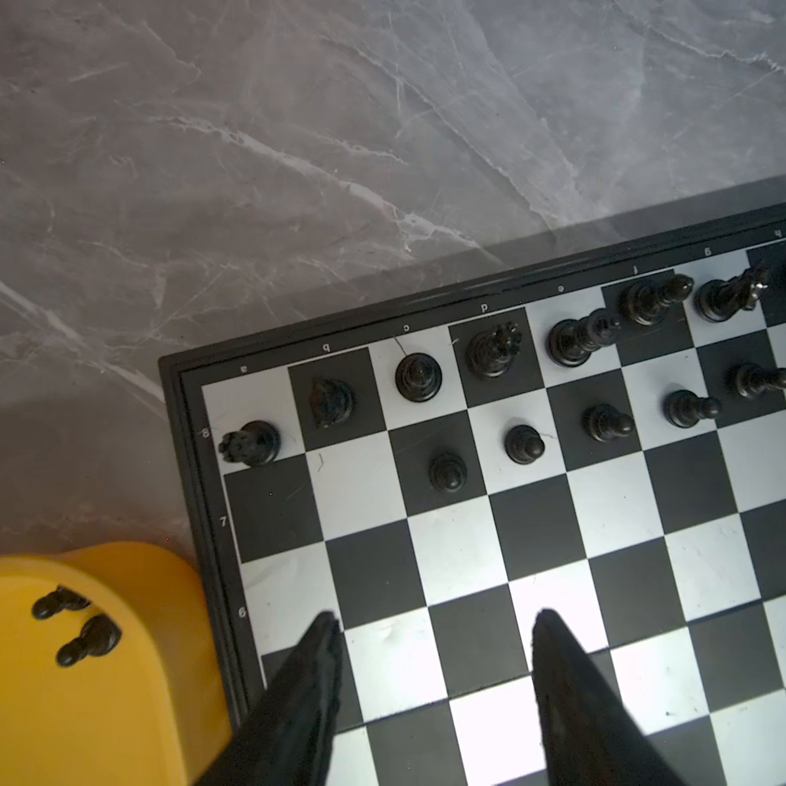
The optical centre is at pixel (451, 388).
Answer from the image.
Express the location of the glossy black pawn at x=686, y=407 relative to the camera as a 3D vector in cm, with the axes being x right, y down, z forward.
(10.4, 0.9, 18.6)
